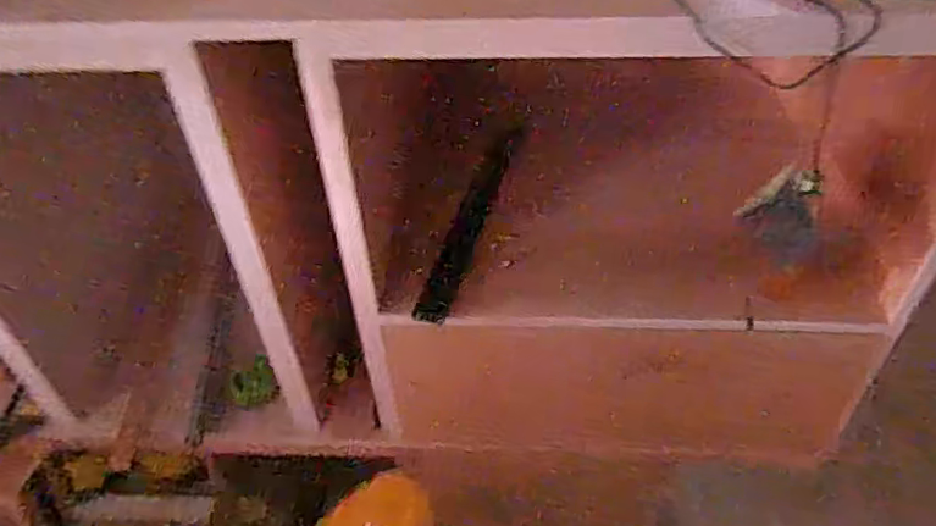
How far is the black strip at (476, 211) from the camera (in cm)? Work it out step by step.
Endpoints: (514, 122), (426, 323)
Physical size: about 25.9 cm
Size in the image = sqrt((514 - 426)^2 + (323 - 122)^2) = 219 px
Focal length: about 700 px
Depth = focal length * physical size / size in the image = 700 * 25.9 / 219 = 82.8 cm
